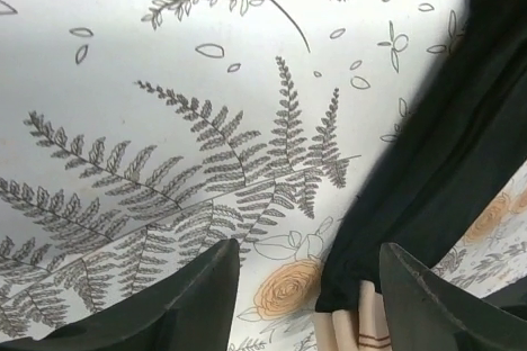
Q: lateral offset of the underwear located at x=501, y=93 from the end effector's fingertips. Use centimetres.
Approximately 8.0 centimeters to the right.
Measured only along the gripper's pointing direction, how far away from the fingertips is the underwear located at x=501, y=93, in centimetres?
Roughly 6.9 centimeters.
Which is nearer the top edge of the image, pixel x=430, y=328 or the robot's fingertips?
The robot's fingertips are closer to the top edge than pixel x=430, y=328.
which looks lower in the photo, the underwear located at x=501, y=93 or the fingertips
In the photo, the fingertips appear lower than the underwear located at x=501, y=93.
